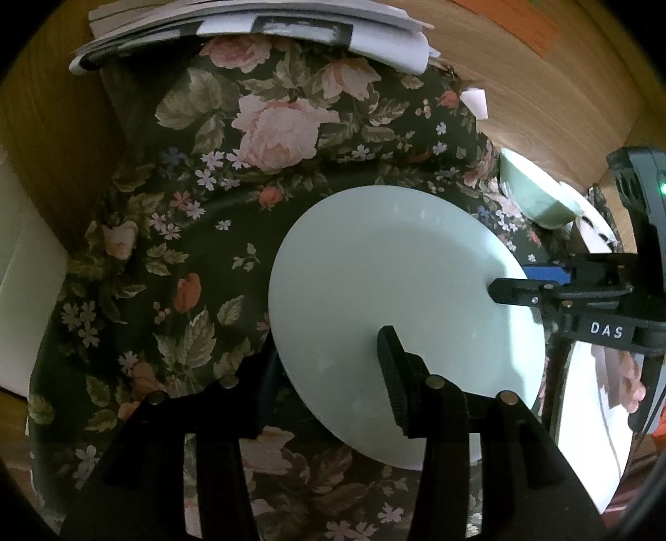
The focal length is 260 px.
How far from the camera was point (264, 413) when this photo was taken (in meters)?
0.070

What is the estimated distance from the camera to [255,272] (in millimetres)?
142

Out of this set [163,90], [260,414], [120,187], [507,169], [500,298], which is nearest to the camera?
[260,414]

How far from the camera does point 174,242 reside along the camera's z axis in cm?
14.5

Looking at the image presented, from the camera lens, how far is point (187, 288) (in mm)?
131

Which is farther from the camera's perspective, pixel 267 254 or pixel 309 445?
pixel 267 254

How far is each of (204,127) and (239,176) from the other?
42 mm

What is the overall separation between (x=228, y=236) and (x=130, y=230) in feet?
0.215

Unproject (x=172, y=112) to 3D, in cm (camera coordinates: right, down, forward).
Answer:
(-8.8, -8.6, 10.0)

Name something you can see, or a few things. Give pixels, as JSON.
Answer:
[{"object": "wooden table", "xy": [541, 104]}, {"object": "round pale green glazed plate", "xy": [375, 271]}]

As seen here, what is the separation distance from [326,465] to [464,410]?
7.1 centimetres

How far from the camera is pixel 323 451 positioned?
95 millimetres

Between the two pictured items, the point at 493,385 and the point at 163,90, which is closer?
the point at 163,90

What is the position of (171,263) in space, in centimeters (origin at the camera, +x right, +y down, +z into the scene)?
(-10.0, -0.3, 13.7)

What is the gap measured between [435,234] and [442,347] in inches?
3.37

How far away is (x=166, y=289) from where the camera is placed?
12.8 centimetres

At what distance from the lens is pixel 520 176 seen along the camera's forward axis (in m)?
0.217

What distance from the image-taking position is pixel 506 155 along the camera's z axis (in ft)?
0.877
